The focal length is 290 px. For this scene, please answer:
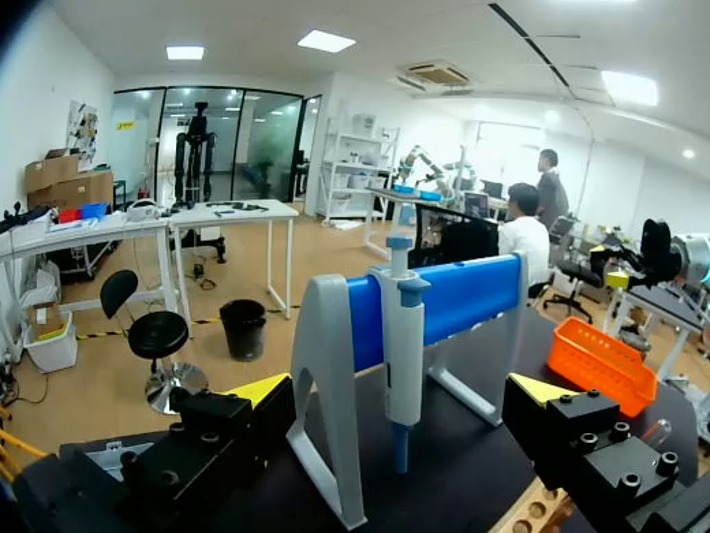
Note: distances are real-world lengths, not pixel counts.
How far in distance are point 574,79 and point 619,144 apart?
2157 mm

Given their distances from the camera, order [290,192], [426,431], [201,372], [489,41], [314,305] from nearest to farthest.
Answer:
1. [314,305]
2. [426,431]
3. [201,372]
4. [489,41]
5. [290,192]

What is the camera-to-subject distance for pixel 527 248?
1506 millimetres

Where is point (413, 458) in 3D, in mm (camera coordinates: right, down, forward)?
(69, 260, 325)

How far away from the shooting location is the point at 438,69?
10.187 ft

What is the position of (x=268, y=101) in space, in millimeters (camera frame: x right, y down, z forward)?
(-1781, -3146, 4795)

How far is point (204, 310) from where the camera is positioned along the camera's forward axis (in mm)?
1923

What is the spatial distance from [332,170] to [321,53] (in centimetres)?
185.0

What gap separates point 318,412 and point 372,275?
11.26 inches

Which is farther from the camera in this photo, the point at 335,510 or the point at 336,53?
the point at 336,53

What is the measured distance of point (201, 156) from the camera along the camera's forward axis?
2.537m

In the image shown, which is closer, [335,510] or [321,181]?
[335,510]

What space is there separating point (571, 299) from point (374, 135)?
3878mm

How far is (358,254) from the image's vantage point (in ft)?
11.104

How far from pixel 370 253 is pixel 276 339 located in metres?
1.956

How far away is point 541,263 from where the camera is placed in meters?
1.532

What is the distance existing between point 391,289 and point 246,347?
4.944 feet

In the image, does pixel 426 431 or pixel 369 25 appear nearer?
pixel 426 431

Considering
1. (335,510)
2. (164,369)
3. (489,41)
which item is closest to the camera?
(335,510)

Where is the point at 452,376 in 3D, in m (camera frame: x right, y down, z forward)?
(0.170, 0.198, 0.471)

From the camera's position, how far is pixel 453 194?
2773 millimetres

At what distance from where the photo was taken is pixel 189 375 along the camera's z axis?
129.0cm

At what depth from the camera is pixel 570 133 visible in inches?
145.56
